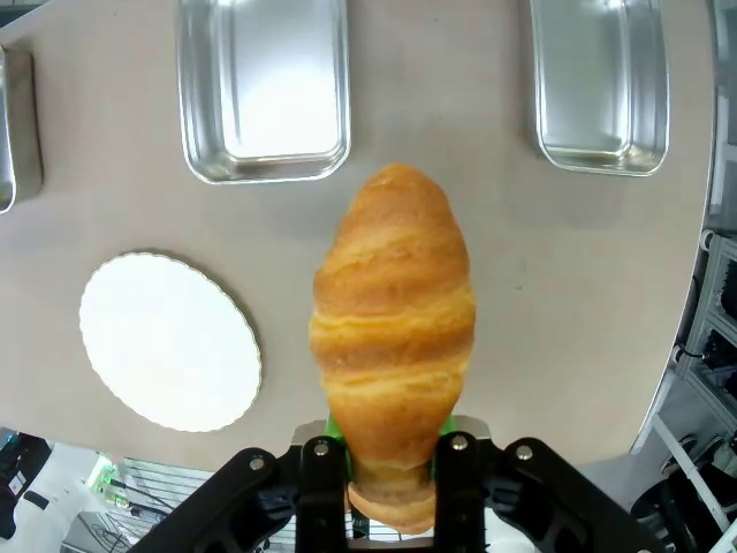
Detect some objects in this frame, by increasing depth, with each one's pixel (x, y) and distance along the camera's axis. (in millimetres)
silver metal tray: [601, 78], 299 mm
silver metal tray: [264, 84], 314 mm
white round plate: [159, 333], 403 mm

